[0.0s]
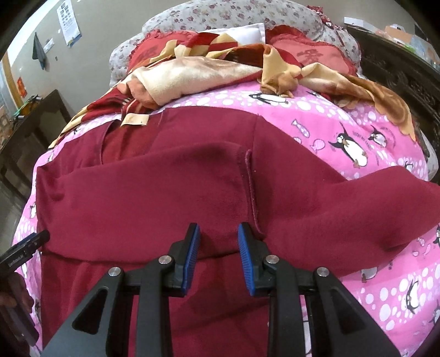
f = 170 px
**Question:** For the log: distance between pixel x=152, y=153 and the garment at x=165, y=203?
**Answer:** approximately 2.1 in

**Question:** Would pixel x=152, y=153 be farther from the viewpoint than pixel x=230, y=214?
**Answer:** yes

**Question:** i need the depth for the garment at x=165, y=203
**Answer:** approximately 5.4 in

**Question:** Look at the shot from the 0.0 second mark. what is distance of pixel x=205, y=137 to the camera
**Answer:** approximately 5.8 in

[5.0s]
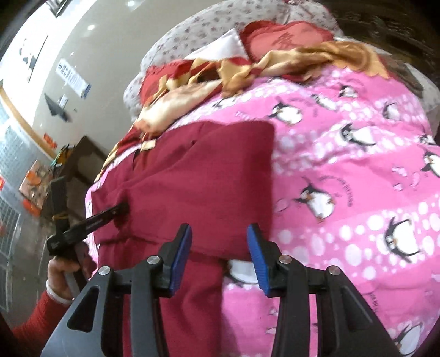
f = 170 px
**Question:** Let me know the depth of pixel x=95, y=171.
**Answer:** approximately 69.8 in

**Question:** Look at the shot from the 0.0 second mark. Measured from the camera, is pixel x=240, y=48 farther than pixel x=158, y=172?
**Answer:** yes

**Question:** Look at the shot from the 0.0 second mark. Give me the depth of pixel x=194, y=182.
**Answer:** approximately 5.3 in

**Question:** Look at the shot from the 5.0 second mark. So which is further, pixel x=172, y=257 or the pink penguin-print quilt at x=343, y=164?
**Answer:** the pink penguin-print quilt at x=343, y=164

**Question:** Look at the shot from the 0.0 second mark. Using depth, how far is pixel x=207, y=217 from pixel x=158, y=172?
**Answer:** approximately 2.4 in

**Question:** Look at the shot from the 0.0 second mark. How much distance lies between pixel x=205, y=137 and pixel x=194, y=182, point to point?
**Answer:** approximately 1.7 in

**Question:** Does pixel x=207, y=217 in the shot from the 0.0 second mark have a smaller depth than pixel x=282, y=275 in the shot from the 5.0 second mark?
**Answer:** no

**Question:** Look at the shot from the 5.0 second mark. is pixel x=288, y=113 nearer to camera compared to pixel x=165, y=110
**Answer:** yes

